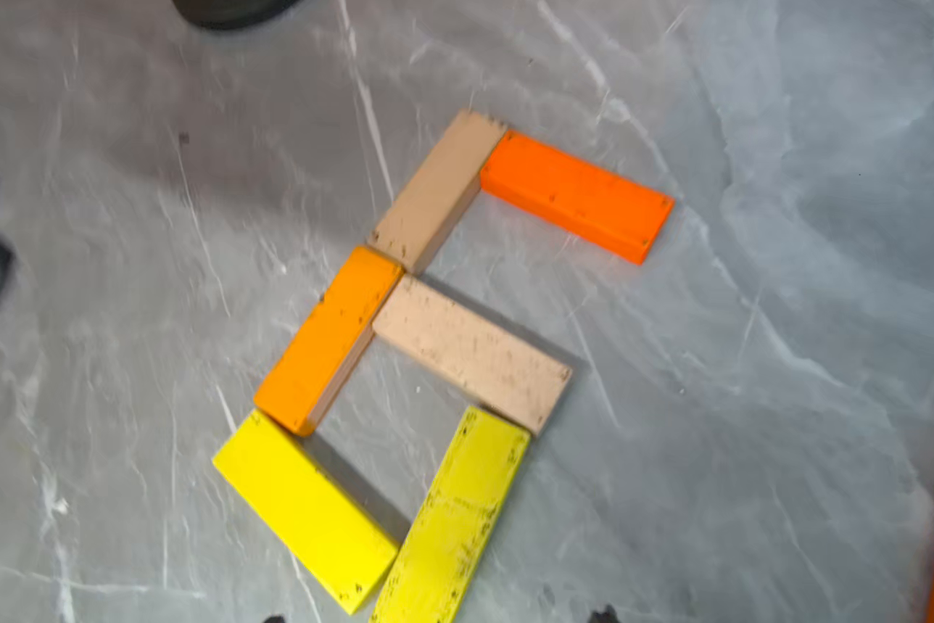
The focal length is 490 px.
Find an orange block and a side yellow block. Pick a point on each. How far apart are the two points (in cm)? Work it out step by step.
Orange block: at (555, 186), depth ≈ 23.5 cm
Side yellow block: at (318, 521), depth ≈ 20.1 cm
Offset in the image plane ≈ 17.6 cm
Depth offset = 23.5 − 20.1 = 3.4 cm
Distance = √(offset in the image plane² + depth offset²) = √(17.6² + 3.4²) = 17.9 cm
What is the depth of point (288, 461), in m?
0.211
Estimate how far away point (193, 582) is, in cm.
21.6
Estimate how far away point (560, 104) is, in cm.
26.9
